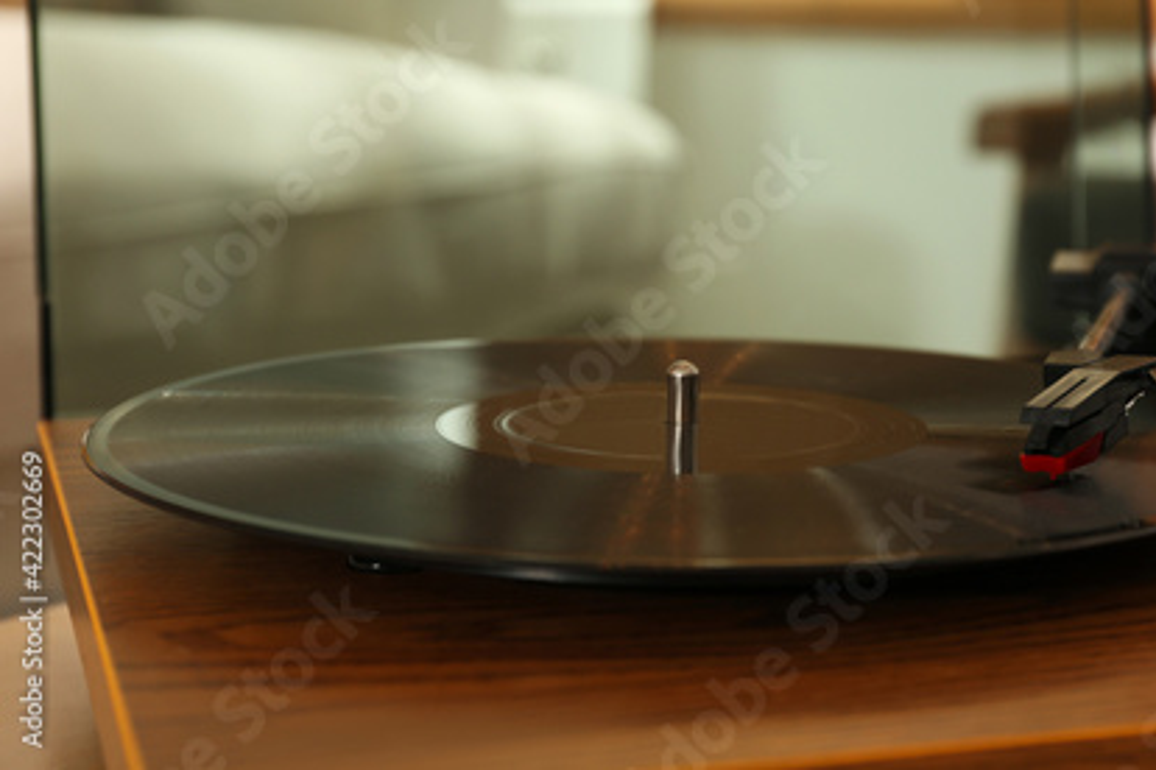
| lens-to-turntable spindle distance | 647 millimeters |
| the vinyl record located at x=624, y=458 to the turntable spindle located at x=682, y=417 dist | 25 millimeters |
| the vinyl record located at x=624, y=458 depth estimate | 629 millimeters |
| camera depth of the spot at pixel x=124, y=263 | 961 millimeters |
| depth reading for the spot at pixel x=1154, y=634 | 560 millimeters |
